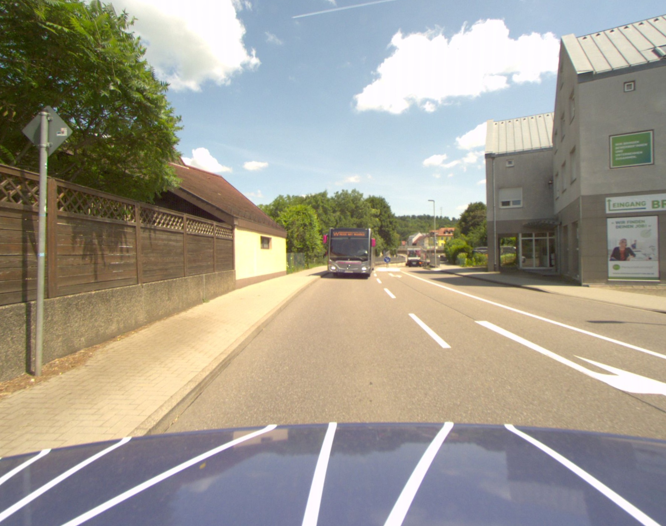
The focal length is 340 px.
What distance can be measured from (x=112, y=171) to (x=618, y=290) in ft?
54.4

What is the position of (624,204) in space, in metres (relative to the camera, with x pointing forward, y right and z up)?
(13.15, 11.21, 2.25)

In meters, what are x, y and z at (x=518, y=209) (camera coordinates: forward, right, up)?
(23.96, 12.98, 3.78)

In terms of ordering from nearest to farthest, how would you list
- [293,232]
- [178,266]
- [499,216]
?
1. [178,266]
2. [499,216]
3. [293,232]

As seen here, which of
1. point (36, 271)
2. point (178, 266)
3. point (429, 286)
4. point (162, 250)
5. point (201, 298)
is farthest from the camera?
point (429, 286)

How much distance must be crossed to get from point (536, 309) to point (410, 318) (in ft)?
13.2

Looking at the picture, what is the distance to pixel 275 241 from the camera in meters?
17.9

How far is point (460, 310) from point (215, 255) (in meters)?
7.39

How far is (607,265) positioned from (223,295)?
14.5 meters

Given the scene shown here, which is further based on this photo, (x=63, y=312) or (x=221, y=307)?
(x=221, y=307)

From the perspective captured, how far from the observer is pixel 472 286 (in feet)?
56.0

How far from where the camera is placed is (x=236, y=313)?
331 inches

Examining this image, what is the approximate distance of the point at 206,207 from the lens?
40.4 feet

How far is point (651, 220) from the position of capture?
12809 mm

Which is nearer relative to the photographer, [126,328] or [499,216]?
[126,328]

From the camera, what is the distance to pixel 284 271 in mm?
19714

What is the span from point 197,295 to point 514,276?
19.4 m

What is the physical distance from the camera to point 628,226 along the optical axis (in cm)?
1312

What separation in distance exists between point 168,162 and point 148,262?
6.36 feet

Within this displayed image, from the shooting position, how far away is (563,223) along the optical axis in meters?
18.6

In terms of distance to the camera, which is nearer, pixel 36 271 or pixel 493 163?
pixel 36 271

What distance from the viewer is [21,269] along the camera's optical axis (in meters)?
3.98

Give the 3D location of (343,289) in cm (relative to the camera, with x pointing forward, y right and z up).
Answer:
(1526, 46, -114)
